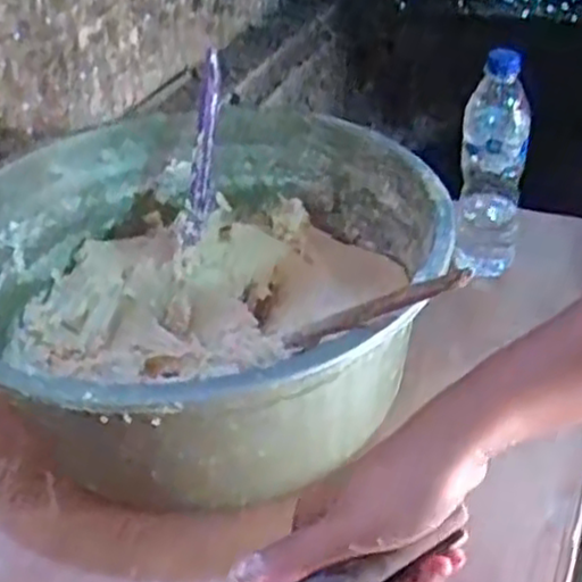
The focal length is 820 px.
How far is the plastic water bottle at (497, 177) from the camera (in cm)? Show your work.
Edge pixels: (500, 48), (488, 278)
Real size ≈ 23.0 cm
Size in pixels = √((500 − 488)² + (278 − 48)²) = 230 px
Depth = focal length × real size / size in pixels = 820 × 23.0 / 230 = 82.0 cm
